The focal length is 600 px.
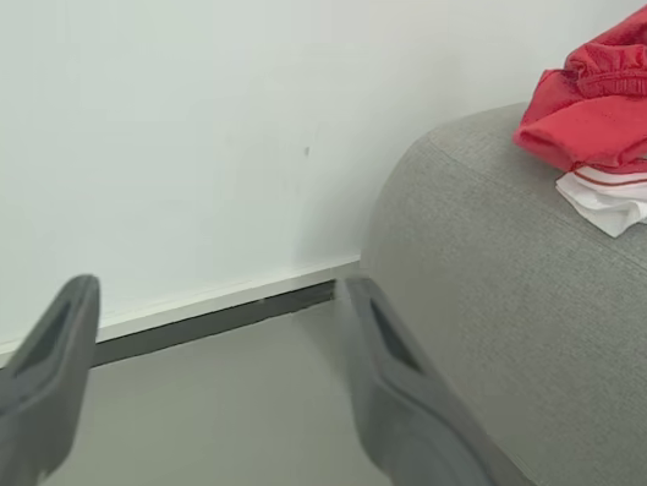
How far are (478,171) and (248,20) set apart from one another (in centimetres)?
27.5

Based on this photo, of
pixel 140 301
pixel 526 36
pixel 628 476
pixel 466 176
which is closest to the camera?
pixel 628 476

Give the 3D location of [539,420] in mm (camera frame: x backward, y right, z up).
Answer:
(-536, 184, -153)

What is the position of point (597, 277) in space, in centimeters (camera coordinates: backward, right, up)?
(-49.8, 21.0, -2.7)

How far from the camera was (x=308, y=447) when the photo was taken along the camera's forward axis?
0.671 metres

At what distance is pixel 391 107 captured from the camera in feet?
2.559

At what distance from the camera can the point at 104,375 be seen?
69.7 cm

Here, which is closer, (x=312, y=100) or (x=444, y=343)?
(x=444, y=343)

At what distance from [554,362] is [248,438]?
33.4cm

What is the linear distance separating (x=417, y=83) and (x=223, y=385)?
1.479 feet

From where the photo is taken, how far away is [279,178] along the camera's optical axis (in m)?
0.733

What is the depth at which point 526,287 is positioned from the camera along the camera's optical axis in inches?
21.08

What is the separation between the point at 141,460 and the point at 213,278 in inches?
9.63

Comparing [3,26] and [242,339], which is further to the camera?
[242,339]

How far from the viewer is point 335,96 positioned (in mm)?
724

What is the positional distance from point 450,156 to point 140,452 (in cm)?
45.2

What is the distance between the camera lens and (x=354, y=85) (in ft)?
2.394

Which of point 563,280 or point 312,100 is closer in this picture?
point 563,280

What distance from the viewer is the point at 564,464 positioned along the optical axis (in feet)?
1.715

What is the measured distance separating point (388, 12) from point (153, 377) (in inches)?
20.30

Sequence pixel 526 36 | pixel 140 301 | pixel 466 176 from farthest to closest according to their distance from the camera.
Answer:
1. pixel 526 36
2. pixel 140 301
3. pixel 466 176

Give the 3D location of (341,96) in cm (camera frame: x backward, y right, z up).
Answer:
(-72.8, 2.0, 17.5)

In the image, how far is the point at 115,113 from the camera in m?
0.577
